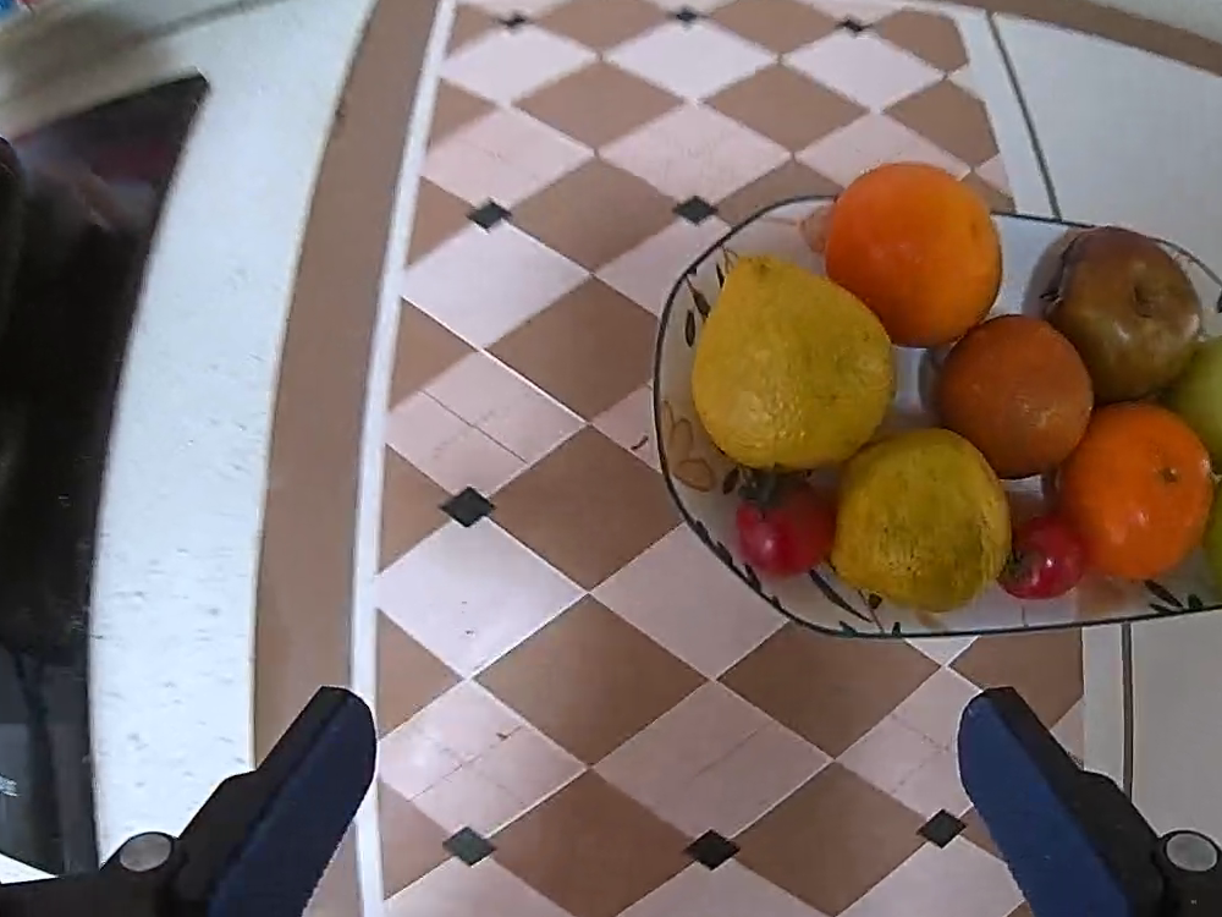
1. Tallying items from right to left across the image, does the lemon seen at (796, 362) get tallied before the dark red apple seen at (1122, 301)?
no
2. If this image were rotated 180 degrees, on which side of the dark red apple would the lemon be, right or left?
right
